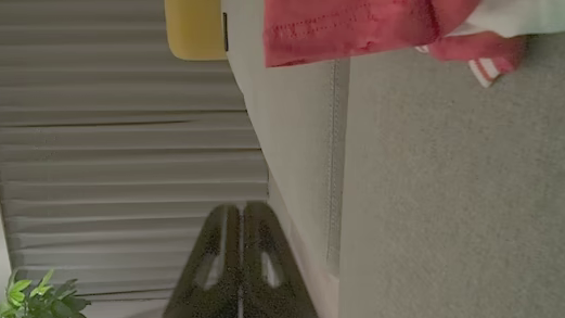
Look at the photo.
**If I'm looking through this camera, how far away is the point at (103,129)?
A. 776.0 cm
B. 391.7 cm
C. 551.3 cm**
B. 391.7 cm

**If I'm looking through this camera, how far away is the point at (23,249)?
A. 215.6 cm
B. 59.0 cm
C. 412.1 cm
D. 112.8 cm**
C. 412.1 cm

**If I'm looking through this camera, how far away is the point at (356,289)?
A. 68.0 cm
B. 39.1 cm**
B. 39.1 cm

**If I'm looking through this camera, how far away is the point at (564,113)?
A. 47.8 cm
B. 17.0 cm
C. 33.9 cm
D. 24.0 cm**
B. 17.0 cm

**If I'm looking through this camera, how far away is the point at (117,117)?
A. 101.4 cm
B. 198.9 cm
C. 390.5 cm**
C. 390.5 cm

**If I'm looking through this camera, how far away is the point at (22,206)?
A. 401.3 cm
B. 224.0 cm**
A. 401.3 cm

